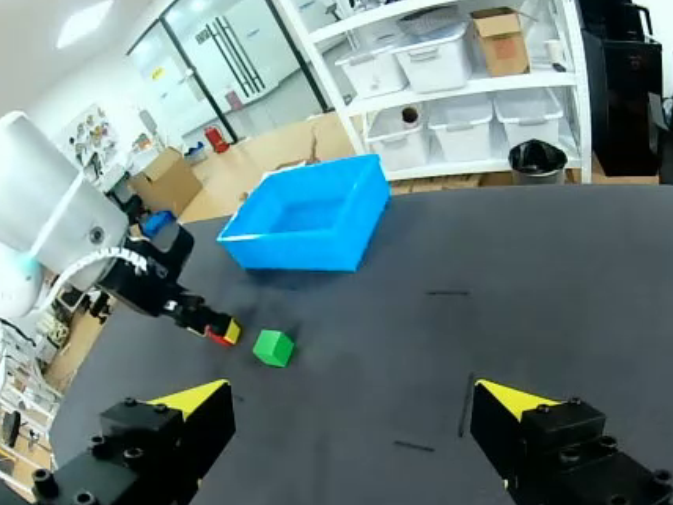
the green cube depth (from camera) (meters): 0.34
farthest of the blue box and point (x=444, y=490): blue box
